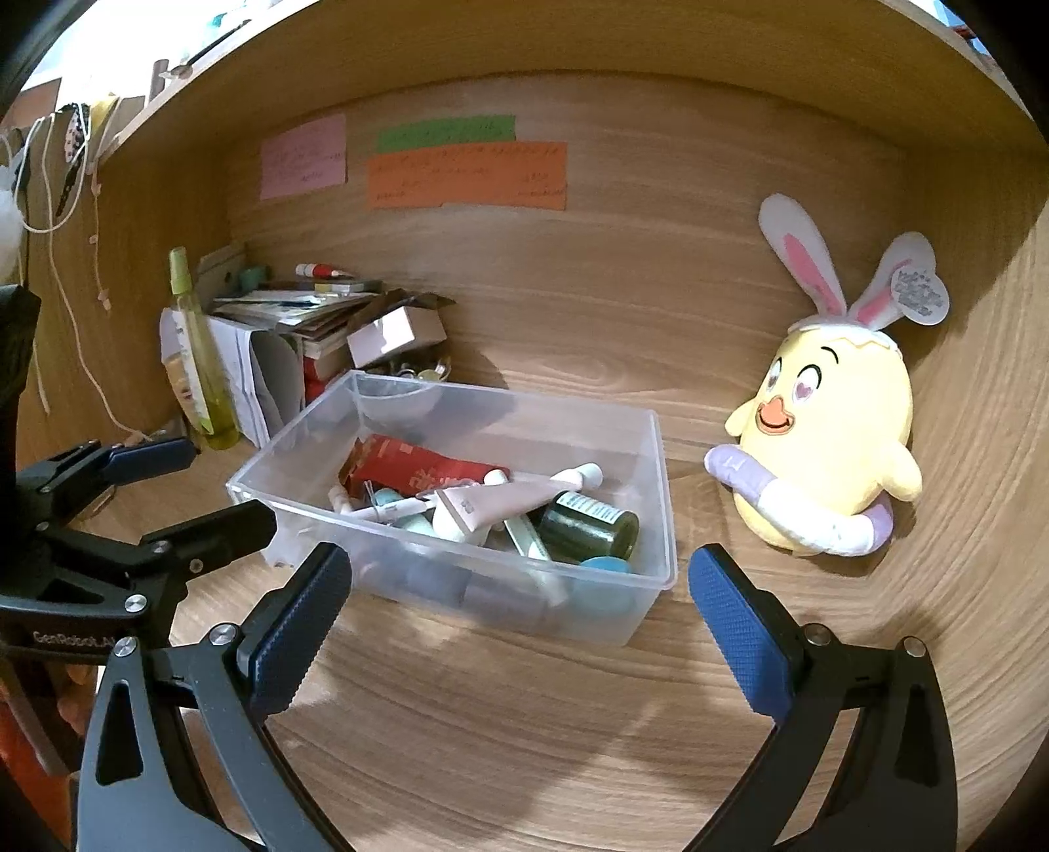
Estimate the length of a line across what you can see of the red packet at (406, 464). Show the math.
True size ≈ 11.7 cm
Edges: (342, 466), (481, 462)
Size in pixels = √((481 − 342)² + (466 − 462)²) = 139 px
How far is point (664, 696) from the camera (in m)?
0.183
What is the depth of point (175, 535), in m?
0.090
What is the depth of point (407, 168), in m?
0.330
